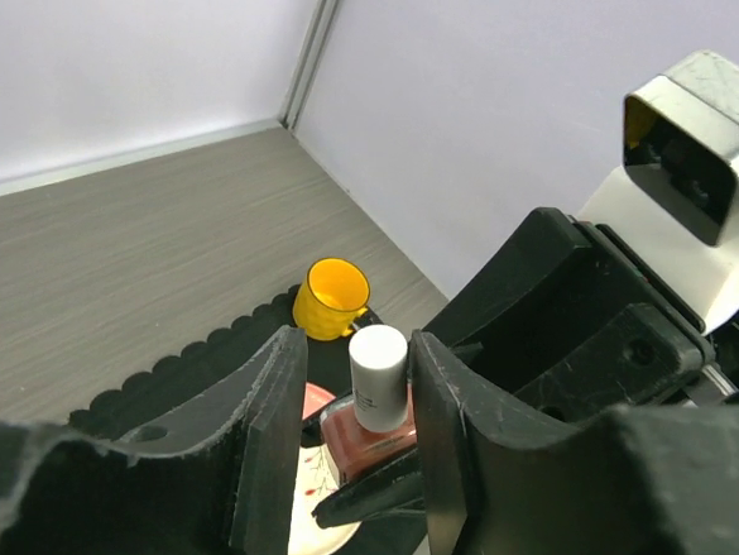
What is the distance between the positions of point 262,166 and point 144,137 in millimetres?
193

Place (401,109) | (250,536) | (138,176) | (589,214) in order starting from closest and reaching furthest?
(250,536) < (589,214) < (138,176) < (401,109)

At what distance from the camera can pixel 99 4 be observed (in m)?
0.591

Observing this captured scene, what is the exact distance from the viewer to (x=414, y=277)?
85.5 cm

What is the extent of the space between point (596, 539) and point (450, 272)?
2.764ft

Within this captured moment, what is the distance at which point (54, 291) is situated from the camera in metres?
0.595

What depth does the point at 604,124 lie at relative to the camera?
63.3cm

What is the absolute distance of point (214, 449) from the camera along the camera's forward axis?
6.1cm

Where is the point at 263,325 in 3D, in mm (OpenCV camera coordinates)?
(-144, 65, 673)

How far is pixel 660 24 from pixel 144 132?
0.723 metres

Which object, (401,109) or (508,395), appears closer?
(508,395)

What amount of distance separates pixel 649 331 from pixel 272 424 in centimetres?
10.7

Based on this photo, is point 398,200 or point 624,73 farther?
point 398,200

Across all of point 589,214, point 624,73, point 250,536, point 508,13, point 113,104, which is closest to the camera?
point 250,536

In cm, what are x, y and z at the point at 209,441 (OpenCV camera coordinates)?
(-2.1, 2.2, 6.5)

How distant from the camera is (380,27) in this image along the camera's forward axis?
0.793 metres

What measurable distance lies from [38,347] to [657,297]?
0.613 metres

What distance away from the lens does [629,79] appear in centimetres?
59.6

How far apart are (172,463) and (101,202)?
75.6 centimetres

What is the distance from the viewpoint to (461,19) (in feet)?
2.311

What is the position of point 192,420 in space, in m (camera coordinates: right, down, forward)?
(-0.029, 0.023, 0.080)

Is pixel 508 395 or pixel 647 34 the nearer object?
pixel 508 395

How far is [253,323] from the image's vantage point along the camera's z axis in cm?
67.1
